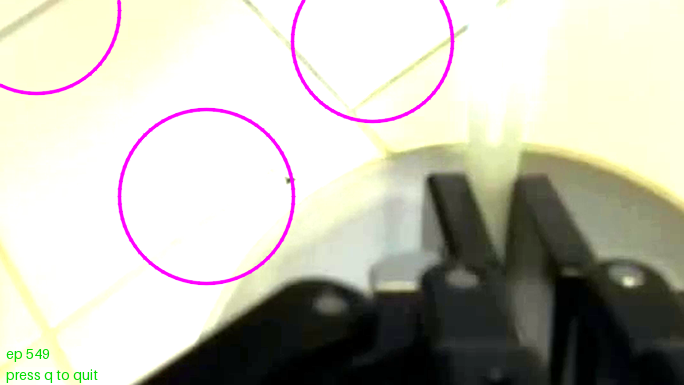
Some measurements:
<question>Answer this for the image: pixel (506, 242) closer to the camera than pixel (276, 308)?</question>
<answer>nope</answer>
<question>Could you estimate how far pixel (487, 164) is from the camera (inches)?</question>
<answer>6.9 inches</answer>
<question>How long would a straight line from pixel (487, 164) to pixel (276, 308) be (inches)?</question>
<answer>2.7 inches</answer>
